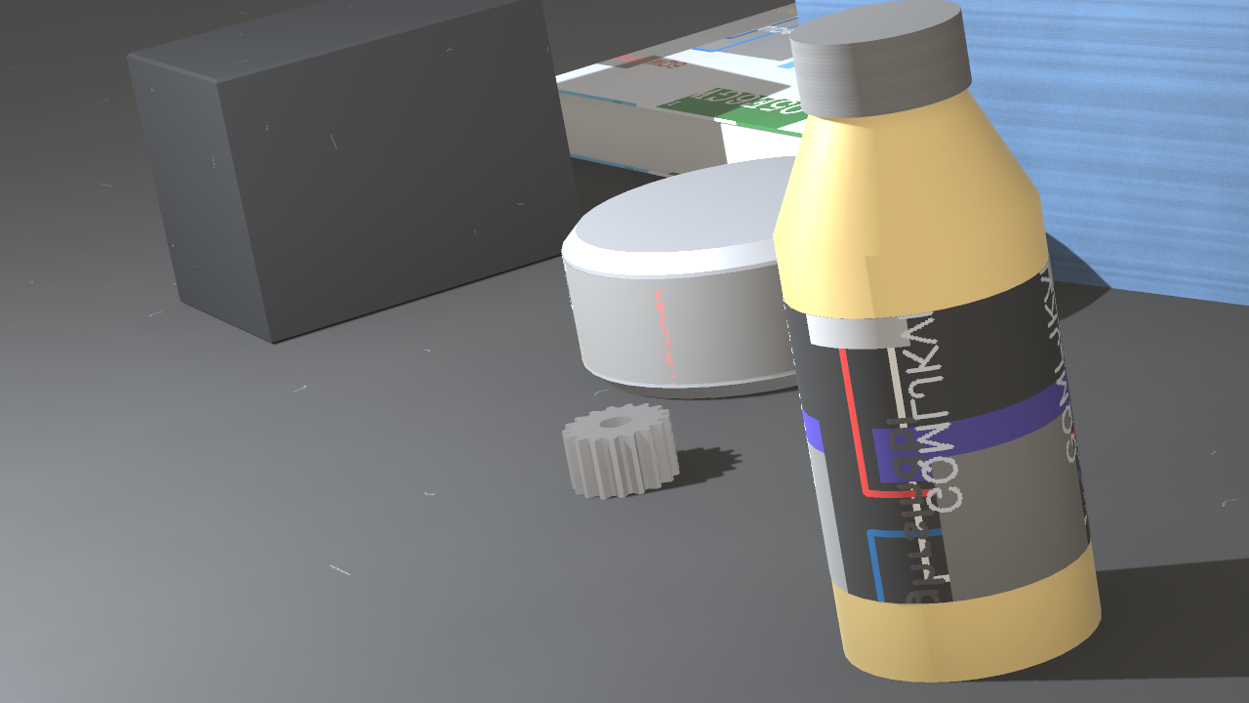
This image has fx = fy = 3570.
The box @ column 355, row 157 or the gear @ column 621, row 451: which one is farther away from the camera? The box.
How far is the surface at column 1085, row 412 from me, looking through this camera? 75.6 cm.
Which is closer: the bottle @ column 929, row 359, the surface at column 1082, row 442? The bottle @ column 929, row 359.
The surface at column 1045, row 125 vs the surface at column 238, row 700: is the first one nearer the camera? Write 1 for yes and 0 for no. 0
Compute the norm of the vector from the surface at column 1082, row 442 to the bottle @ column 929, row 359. 13.5 cm.
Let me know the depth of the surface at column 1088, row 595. 63.8 cm.
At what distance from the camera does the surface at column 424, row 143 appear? 93.0 cm.
